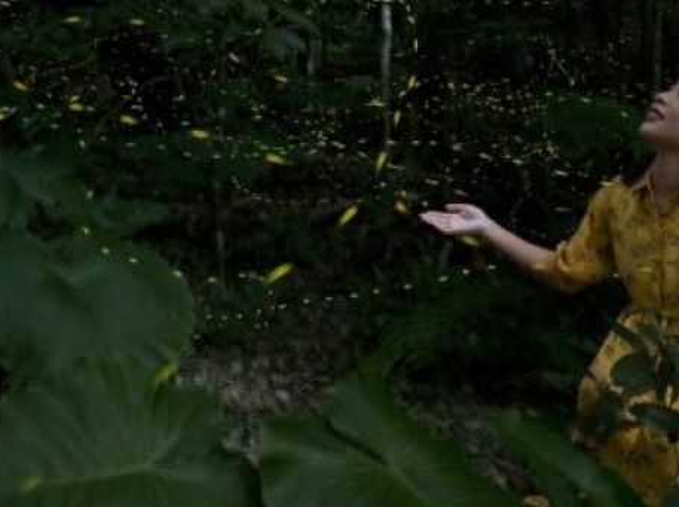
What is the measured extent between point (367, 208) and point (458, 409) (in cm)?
109

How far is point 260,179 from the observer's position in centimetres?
422

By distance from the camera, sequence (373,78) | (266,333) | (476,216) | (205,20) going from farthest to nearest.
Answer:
(373,78) > (266,333) > (205,20) > (476,216)

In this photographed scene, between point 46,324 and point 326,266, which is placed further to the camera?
point 326,266

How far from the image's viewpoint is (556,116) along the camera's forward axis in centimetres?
351

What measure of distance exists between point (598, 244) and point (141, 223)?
1285 mm

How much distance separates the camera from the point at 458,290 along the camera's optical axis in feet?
11.3

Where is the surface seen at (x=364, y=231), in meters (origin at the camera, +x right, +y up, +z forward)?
(0.12, 0.11, 4.16)

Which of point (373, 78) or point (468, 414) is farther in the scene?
point (373, 78)

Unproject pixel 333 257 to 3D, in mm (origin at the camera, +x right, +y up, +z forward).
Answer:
(-27, -19, 4124)

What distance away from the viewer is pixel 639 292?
7.69 feet

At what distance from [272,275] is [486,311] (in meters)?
0.91

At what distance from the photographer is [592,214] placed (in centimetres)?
247

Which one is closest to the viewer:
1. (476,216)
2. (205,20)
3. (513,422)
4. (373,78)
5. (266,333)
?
(513,422)

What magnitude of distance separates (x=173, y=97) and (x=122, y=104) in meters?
0.32

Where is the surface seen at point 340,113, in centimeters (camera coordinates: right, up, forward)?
(1, 75, 459)

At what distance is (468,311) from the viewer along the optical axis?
11.0ft

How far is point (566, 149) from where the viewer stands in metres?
3.70

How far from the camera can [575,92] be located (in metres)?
4.07

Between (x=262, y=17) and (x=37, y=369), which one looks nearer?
(x=37, y=369)

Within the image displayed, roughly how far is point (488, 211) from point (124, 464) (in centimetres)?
296

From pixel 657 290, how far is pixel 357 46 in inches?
97.4

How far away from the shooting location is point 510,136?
4.20 meters
